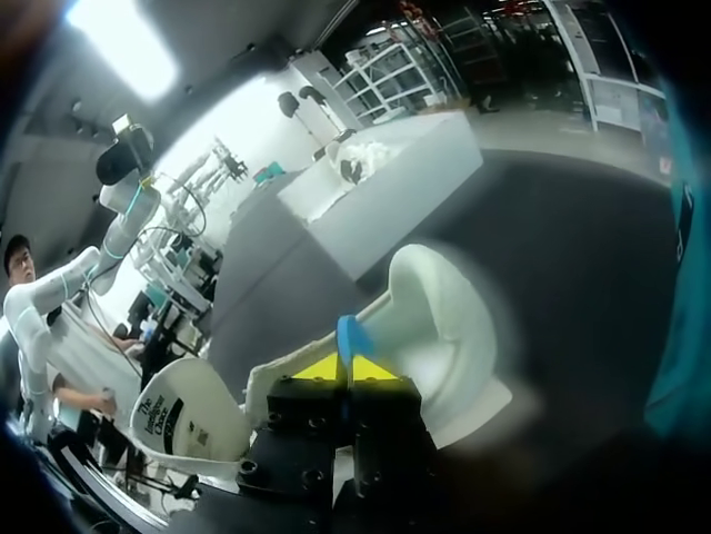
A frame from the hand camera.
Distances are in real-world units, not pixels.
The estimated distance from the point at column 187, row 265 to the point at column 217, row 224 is ninety-four centimetres.
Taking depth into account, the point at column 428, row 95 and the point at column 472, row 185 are three hundred twenty-eight centimetres apart.
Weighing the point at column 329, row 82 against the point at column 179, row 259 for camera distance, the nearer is the point at column 179, row 259.
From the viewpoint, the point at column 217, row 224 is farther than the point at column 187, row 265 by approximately fifty-seven centimetres.
